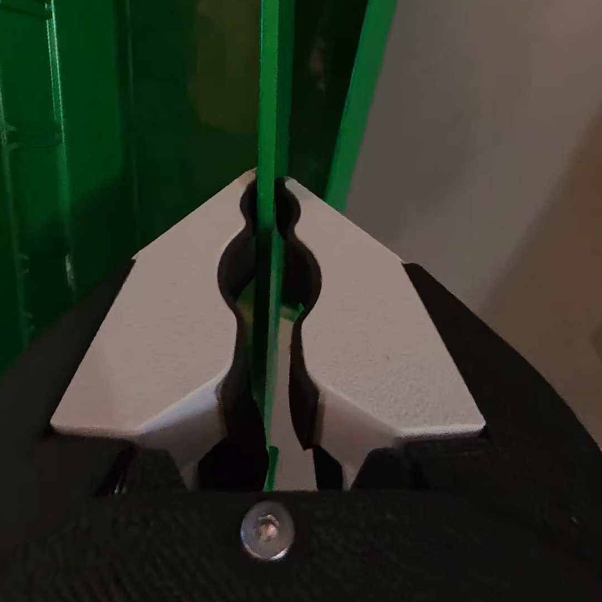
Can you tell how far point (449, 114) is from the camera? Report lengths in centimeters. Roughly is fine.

About 28 centimeters.

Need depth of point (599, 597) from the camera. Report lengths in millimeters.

About 55 millimeters.

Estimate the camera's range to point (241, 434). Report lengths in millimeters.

About 150 millimeters.

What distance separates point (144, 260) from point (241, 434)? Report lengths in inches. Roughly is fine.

About 3 inches.

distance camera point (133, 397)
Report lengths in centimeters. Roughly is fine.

About 7 centimeters.

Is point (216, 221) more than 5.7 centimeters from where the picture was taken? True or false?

True.

